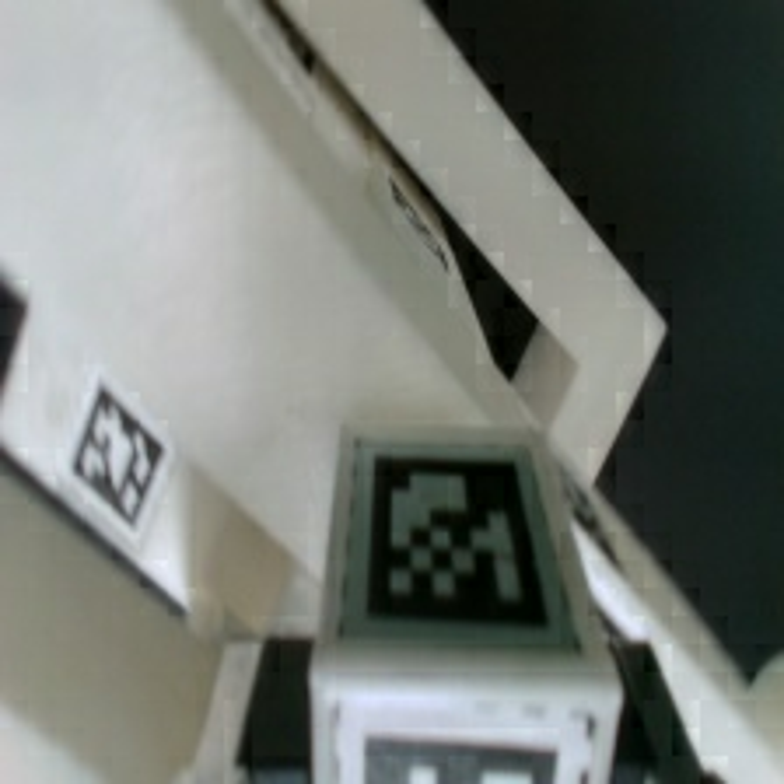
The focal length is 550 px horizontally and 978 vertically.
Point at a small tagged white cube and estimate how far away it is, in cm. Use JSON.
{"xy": [460, 642], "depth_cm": 6.2}
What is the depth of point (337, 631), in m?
0.062
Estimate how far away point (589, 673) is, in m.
0.060
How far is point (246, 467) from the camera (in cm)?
8.9
